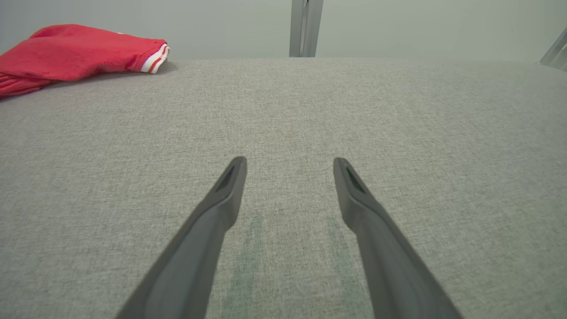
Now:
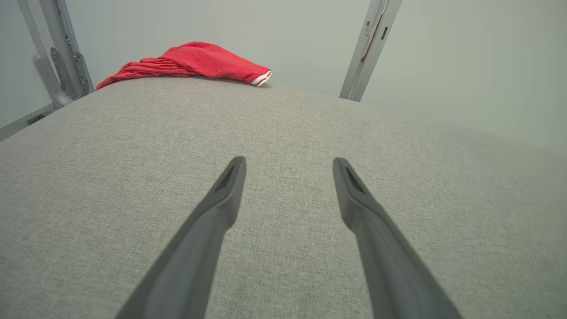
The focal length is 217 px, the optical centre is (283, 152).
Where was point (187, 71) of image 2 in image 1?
[32, 82]
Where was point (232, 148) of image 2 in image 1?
[86, 232]
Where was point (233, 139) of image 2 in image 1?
[89, 209]
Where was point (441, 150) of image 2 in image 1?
[441, 109]
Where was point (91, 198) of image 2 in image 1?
out of view
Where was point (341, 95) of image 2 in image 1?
[291, 51]
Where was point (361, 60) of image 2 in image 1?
[306, 1]
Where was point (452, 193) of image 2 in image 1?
[483, 190]
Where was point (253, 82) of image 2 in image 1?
[144, 69]
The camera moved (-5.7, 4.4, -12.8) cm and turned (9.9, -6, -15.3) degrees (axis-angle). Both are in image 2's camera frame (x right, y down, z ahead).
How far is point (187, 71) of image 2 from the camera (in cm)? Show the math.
Same point in image 1: (32, 82)
Lens distortion: too large to triangulate
Depth by eye ≈ 40.8 cm
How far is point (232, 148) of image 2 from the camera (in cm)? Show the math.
Same point in image 1: (86, 232)
Lens distortion: too large to triangulate
Depth by eye ≈ 25.9 cm
